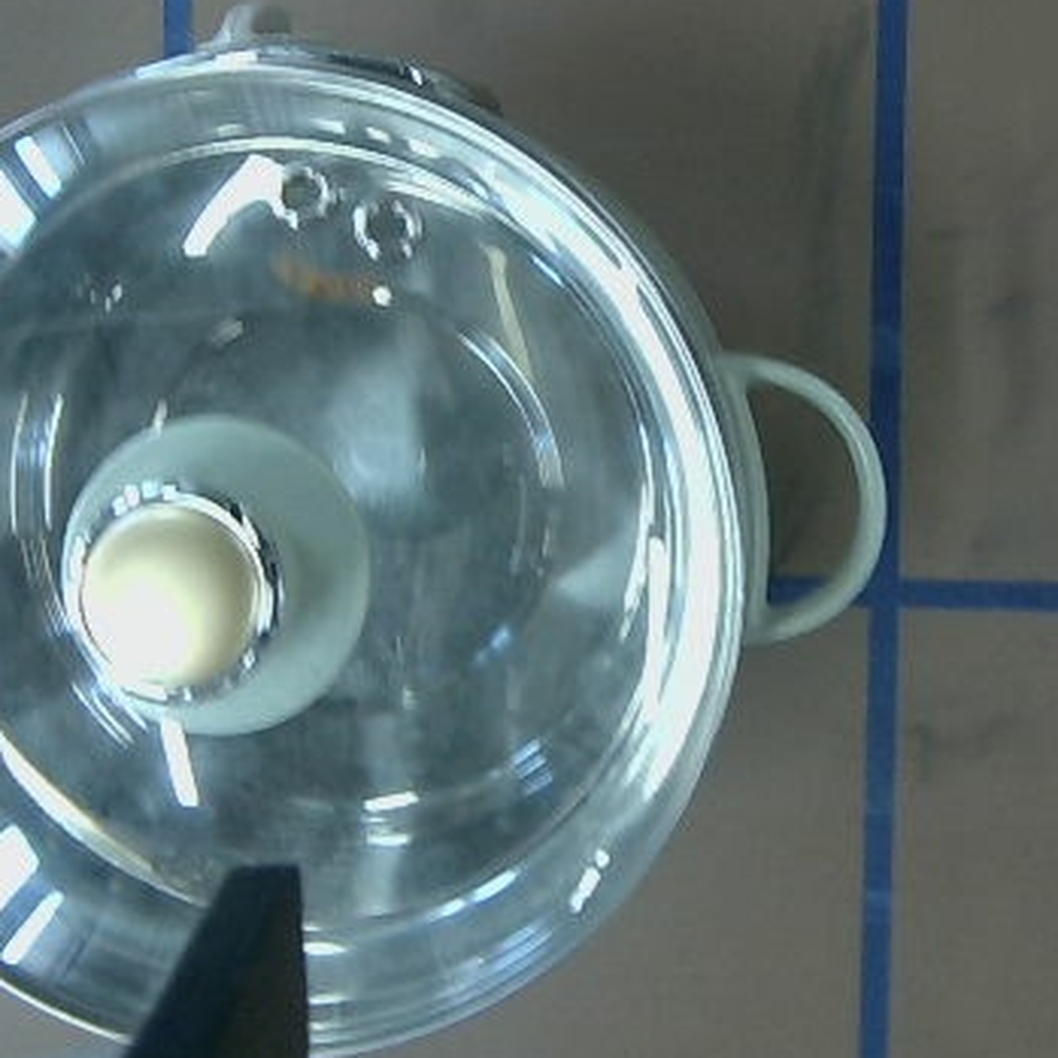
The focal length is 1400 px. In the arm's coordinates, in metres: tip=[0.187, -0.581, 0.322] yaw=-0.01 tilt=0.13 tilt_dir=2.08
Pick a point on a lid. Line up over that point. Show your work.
Lid: at (259, 498)
Going straight down, the gripper lands at: (709, 618)
Gap right in the image: about -0.095 m
Gap up in the image: about 0.036 m
Image right, in the arm's axes = (cos(yaw), sin(yaw)) = (cos(-0.01), sin(-0.01)) = (1.000, -0.010)
Image up, in the arm's axes = (-sin(yaw), cos(yaw)) = (0.010, 1.000)
Move = gap right * image right + gap up * image up = -0.095 * (1.000, -0.010) + 0.036 * (0.010, 1.000) = (-0.095, 0.037) m
New position = tip + move = (0.187, -0.581) + (-0.095, 0.037) = (0.092, -0.544) m
Distance to move = sqrt((-0.095)^2 + 0.037^2) = 0.102 m
Lined up to begin with (within 0.02 m)? 0.102 >= 0.02, so no
